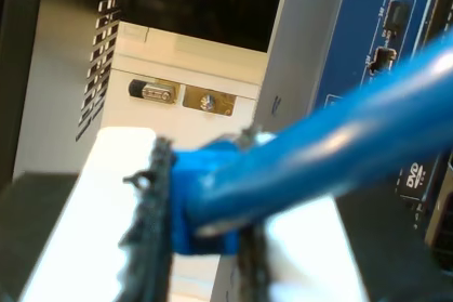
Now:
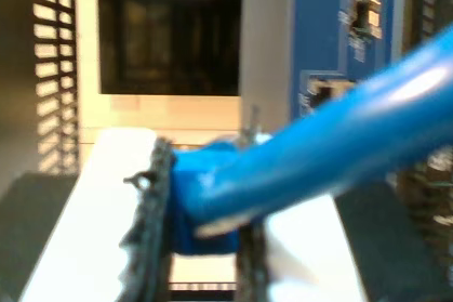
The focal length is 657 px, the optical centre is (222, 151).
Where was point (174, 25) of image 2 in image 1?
out of view
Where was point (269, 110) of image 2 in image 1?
[293, 109]
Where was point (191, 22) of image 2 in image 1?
out of view
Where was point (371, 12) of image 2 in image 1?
[390, 60]
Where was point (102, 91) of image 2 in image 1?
hidden
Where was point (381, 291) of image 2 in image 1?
on the gripper
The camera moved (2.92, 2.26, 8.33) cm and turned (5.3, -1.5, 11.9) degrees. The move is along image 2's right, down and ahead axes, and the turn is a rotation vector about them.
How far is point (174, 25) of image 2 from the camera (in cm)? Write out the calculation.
Same point in image 1: out of view, so can't triangulate
Estimated depth ≈ 266.2 cm
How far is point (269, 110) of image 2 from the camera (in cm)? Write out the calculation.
Same point in image 1: (293, 109)
Lens distortion: small
Without the rotation = (293, 109) rotated by (-5.3, 1.5, -11.9) degrees = (306, 154)
Shift in y = 154 - 110 = 44 px
Pixels from centre = 154 - 151 = 3 px
Depth = (focal length · move down - pixels from centre · move ahead) / shift = (657 · 2.26 - 3 · 8.33) / 44 = (1484.82 - 24.99) / 44 = 1459.83 / 44 = 33.2 cm
